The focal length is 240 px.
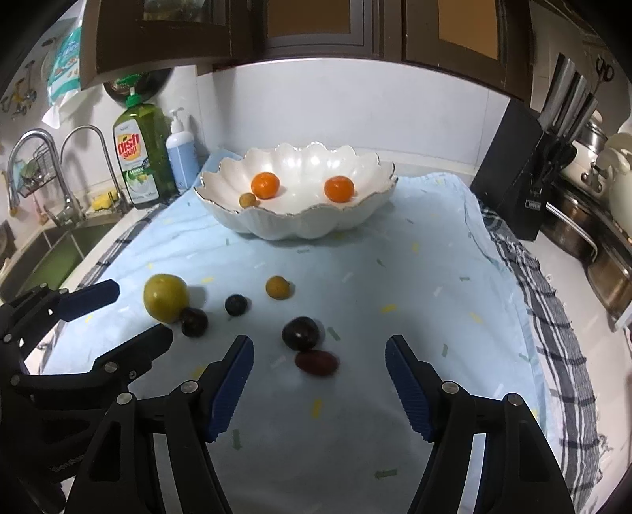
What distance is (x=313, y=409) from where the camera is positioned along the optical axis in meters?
0.15

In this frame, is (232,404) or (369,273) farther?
(369,273)

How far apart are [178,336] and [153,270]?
11.9cm

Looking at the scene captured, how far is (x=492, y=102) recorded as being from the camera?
0.31m

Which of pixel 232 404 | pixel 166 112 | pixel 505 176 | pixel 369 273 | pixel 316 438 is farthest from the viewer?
pixel 166 112

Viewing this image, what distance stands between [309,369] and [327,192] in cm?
26.4

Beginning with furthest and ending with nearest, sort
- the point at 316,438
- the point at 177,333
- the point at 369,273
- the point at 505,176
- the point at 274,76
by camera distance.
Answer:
the point at 274,76
the point at 505,176
the point at 369,273
the point at 177,333
the point at 316,438

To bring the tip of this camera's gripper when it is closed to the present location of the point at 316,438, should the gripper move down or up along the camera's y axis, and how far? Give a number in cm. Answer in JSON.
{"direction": "down", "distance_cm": 7.4}

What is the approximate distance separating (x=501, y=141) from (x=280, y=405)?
0.48 m

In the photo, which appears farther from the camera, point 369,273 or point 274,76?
point 274,76

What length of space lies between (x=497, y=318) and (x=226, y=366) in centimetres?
24.3

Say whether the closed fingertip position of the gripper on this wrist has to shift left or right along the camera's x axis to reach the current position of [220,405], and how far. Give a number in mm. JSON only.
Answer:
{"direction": "left", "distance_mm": 35}

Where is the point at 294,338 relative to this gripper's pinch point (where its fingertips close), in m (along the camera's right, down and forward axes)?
(-0.020, 0.013, 0.049)

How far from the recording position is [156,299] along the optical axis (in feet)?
0.59

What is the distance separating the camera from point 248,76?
333 mm

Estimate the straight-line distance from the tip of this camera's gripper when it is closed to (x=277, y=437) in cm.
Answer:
7.9

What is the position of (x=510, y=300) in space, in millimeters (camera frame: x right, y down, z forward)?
(207, 31, 203)

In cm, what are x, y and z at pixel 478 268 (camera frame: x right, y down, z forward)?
(19.6, -0.4, 25.4)

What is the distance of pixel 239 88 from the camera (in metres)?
0.35

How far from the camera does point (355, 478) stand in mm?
112

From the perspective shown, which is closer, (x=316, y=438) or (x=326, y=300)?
(x=316, y=438)

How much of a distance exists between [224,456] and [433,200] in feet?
1.43

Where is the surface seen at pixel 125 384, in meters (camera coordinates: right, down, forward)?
(-0.090, 0.052, 0.077)

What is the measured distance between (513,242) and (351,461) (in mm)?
373

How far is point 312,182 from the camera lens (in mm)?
409

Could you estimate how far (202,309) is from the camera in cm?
21.6

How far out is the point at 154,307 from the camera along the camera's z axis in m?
0.18
